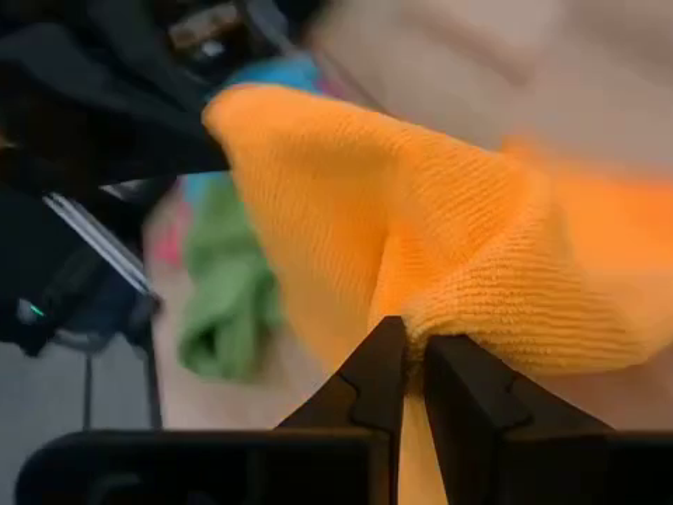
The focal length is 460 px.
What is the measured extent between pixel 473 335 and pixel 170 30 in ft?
0.687

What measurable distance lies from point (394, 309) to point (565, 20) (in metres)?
0.283

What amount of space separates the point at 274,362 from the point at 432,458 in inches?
10.30

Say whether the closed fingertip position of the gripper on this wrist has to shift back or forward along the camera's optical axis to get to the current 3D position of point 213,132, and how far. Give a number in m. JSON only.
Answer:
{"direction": "forward", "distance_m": 0.047}

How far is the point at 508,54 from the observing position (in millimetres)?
313

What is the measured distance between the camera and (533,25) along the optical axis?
307 millimetres

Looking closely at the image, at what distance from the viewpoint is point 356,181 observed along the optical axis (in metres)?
0.120

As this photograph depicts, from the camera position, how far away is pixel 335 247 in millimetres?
127

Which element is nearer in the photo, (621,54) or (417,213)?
(417,213)

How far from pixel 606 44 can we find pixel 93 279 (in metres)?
0.670

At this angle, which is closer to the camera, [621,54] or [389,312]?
[389,312]

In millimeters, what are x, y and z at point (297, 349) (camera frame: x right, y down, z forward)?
(-28, 72, 339)

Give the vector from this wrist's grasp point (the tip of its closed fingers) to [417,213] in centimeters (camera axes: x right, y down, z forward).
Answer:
(0.0, -2.9, 0.3)

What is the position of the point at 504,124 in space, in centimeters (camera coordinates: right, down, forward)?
(11.1, -8.4, 29.1)

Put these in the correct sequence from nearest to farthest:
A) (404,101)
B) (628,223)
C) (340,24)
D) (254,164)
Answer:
1. (254,164)
2. (628,223)
3. (404,101)
4. (340,24)

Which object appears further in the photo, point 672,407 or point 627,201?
point 627,201

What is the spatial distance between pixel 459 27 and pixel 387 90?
0.248 feet

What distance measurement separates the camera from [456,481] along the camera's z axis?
80 mm

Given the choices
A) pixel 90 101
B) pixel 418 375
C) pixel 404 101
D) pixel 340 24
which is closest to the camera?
pixel 418 375

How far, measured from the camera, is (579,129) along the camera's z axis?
252 millimetres

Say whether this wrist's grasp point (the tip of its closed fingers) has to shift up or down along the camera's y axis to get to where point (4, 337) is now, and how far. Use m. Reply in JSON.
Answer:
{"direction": "down", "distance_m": 0.103}

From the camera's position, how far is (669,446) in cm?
3.3

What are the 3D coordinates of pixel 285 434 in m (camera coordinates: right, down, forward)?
(-0.004, 0.014, 0.036)

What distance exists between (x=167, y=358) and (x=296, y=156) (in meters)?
0.391

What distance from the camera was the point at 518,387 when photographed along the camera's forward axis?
2.65 inches

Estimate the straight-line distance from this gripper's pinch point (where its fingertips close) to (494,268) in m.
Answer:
0.024

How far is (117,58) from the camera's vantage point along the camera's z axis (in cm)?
18.0
